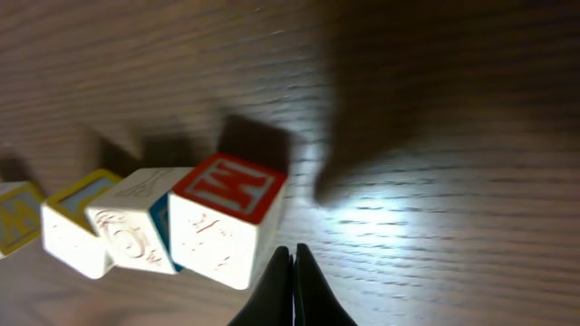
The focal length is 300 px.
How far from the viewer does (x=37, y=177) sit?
15.8cm

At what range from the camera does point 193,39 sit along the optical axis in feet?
0.312

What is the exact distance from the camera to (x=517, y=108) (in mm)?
76

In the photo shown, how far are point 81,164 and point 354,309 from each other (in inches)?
5.72

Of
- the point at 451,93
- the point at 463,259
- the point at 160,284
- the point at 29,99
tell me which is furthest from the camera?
the point at 160,284

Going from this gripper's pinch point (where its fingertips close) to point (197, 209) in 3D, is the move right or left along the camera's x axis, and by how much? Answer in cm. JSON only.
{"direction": "left", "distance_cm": 2.7}

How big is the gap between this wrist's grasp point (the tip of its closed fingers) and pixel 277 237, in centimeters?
2.9

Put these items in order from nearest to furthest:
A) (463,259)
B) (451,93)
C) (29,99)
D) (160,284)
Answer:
(451,93), (463,259), (29,99), (160,284)

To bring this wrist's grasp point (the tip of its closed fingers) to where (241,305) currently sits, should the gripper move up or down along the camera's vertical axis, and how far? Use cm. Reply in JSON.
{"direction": "down", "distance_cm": 4.0}

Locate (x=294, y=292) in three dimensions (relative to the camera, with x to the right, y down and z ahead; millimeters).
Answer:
(2, 35, 79)

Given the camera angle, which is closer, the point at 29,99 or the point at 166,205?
the point at 166,205

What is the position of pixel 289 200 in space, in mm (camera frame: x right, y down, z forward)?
(1, 15, 112)

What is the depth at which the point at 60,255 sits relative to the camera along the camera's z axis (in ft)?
0.416

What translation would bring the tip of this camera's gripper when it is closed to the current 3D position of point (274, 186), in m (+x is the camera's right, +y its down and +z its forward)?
(-0.004, -0.026, 0.005)

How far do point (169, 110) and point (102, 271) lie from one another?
0.075 m

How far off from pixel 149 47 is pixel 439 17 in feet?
0.298

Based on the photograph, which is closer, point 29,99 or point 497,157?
point 497,157

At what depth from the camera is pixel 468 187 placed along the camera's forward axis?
0.089 metres

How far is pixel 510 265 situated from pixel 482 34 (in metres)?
0.075

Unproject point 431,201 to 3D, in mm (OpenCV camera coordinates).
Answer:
(47, 13, 95)

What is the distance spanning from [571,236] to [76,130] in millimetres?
189

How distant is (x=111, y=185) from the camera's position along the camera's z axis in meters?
0.130

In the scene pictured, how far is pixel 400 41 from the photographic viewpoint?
0.254ft

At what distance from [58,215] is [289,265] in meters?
0.096

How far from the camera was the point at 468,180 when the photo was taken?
88 millimetres

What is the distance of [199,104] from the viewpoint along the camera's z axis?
106 mm

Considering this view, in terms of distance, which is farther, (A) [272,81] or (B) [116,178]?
(B) [116,178]
